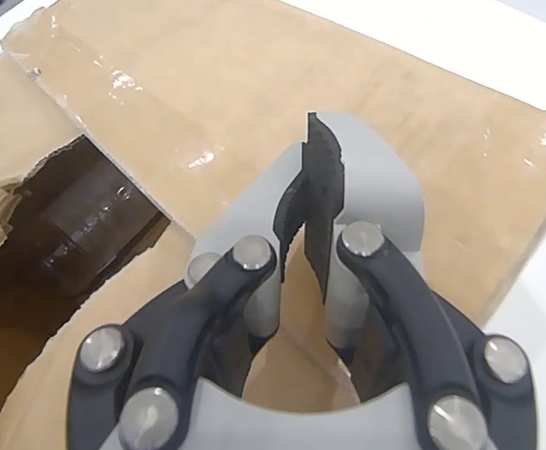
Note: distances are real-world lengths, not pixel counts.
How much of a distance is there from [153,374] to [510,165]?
12.3 centimetres

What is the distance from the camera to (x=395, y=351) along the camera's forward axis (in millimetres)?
75

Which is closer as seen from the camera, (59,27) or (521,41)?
(59,27)

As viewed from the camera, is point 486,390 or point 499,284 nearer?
point 486,390

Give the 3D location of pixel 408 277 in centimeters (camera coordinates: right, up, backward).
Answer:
(2.6, -1.0, -8.0)

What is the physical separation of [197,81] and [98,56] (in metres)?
0.073

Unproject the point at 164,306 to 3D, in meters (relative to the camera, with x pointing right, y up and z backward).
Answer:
(-0.021, -0.016, -0.086)

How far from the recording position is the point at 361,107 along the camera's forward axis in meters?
0.158

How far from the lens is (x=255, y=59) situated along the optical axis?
18.7 centimetres

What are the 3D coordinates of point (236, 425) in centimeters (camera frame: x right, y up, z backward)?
(-0.5, -2.9, -6.5)

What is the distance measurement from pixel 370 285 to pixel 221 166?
0.337 feet

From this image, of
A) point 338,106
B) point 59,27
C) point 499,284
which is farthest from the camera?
point 59,27

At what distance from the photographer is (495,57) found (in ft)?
1.050

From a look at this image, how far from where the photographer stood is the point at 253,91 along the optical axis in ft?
0.590

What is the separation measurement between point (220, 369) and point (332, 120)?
0.069m

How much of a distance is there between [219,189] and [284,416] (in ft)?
0.360

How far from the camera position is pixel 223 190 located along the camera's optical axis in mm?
164

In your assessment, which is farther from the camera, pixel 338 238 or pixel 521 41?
pixel 521 41

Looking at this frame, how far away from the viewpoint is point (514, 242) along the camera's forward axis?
0.122 m

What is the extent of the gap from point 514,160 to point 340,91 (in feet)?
0.241

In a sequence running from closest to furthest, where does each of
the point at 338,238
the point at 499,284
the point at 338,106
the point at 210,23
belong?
the point at 338,238, the point at 499,284, the point at 338,106, the point at 210,23

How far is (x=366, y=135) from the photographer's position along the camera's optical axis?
0.107 m

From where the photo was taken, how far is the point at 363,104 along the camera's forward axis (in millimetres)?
158
